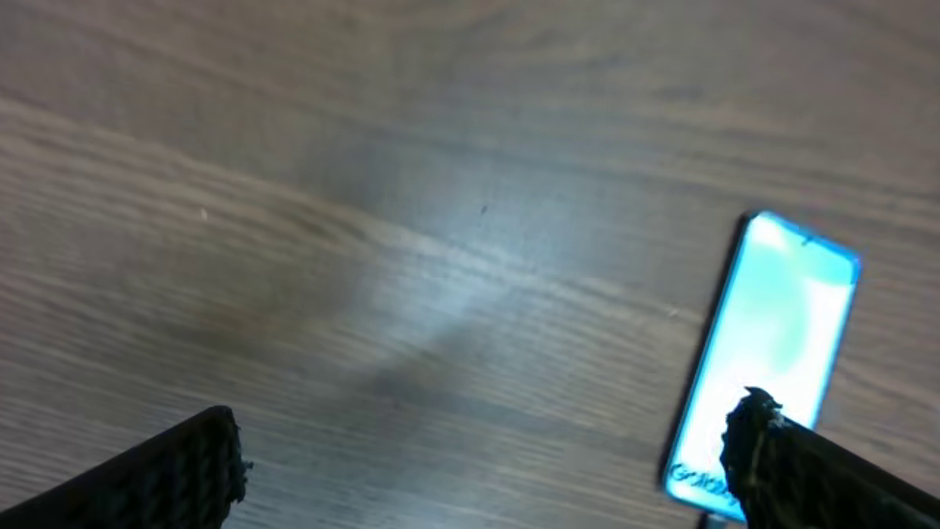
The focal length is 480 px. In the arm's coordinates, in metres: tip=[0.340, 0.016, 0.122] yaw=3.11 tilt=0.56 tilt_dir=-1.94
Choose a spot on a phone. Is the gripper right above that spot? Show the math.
Phone: at (785, 300)
Where the gripper would land: (411, 357)
Gap right in the picture ≈ 0.200 m
Gap up in the picture ≈ 0.027 m
Picture right, in the arm's axes = (cos(yaw), sin(yaw)) = (cos(3.11), sin(3.11)) = (-1.000, 0.032)
Picture up, in the arm's axes = (-sin(yaw), cos(yaw)) = (-0.032, -1.000)
Move = gap right × picture right + gap up × picture up = 0.200 × (-1.000, 0.032) + 0.027 × (-0.032, -1.000) = (-0.201, -0.021) m
Target = tip + move = (0.340, 0.016) + (-0.201, -0.021) = (0.139, -0.005) m
Distance to move = √((-0.201)² + (-0.021)²) = 0.202 m
Lined up (within 0.02 m)? 0.202 ≥ 0.02, so no
